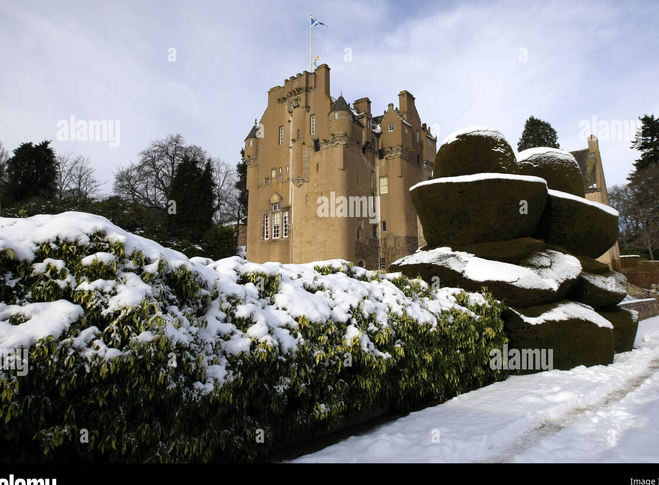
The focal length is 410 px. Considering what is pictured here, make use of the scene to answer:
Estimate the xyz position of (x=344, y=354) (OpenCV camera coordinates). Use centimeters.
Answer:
(17, 130, 481)

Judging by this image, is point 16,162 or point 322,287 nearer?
point 322,287

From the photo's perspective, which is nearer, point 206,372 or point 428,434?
point 206,372

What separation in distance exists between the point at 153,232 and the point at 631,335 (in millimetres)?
21900

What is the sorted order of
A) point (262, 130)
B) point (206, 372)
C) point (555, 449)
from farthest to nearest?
point (262, 130)
point (555, 449)
point (206, 372)

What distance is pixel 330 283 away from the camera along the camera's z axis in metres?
5.63

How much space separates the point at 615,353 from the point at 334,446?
9.39 m

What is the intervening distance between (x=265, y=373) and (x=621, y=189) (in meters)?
56.9

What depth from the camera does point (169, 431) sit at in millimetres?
3461

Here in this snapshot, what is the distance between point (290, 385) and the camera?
4.19m

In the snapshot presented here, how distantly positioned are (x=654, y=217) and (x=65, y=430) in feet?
184

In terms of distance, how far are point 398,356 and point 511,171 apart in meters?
6.78

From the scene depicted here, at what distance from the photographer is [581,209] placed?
10.7m

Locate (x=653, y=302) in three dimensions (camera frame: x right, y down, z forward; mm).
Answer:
(18013, 3354, 22118)

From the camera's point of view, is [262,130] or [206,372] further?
[262,130]

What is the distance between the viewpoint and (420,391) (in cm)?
595

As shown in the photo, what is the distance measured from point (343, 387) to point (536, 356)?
5303mm

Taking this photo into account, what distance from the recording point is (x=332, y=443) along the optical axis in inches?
191

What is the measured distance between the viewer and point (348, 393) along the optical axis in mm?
4962

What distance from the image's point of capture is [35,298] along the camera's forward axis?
10.6ft

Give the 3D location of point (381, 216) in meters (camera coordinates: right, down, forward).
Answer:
(4.68, -2.37, 36.53)

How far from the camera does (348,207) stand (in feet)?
106

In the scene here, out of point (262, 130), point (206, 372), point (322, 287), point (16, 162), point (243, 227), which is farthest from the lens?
point (243, 227)
